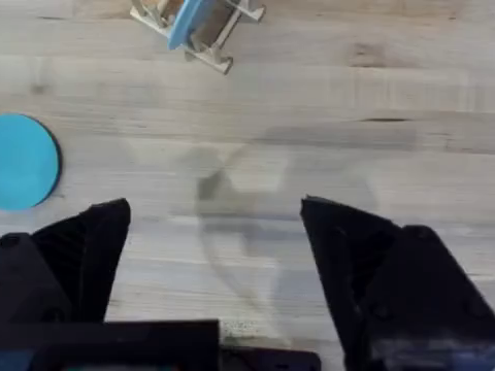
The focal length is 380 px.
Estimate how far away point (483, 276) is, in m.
0.428
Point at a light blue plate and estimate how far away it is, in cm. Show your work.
Pixel: (12, 156)
Edge pixels: (12, 114), (12, 209)
Size in the image = 209 - 114 = 95 px
Actual size ≈ 11.3 cm
Distance from the camera = focal length · actual size / size in the image = 380 · 11.3 / 95 = 45.2 cm
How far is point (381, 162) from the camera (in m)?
0.429
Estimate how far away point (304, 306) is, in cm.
44.4
